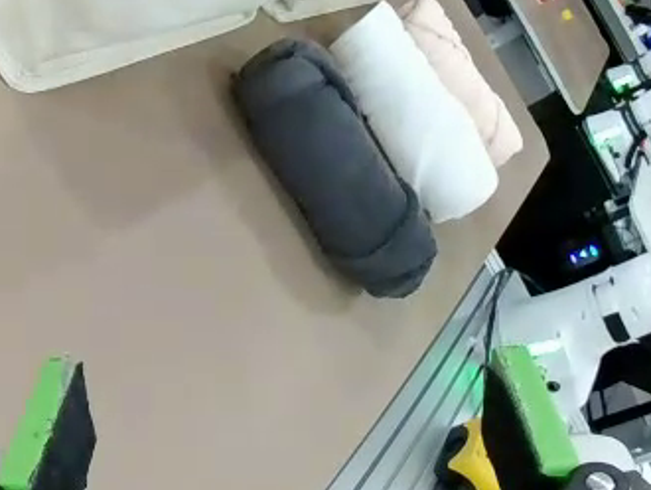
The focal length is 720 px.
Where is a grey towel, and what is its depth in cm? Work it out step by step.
Location: (336, 164)
Endpoints: (261, 52), (409, 290)
Apparent size = √((409 − 261)² + (290 − 52)²) = 280 px
Actual size ≈ 20.7 cm
Depth = focal length × actual size / apparent size = 720 × 20.7 / 280 = 53.2 cm
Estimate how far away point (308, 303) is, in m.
0.511
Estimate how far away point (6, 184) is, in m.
0.370
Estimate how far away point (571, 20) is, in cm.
234.5
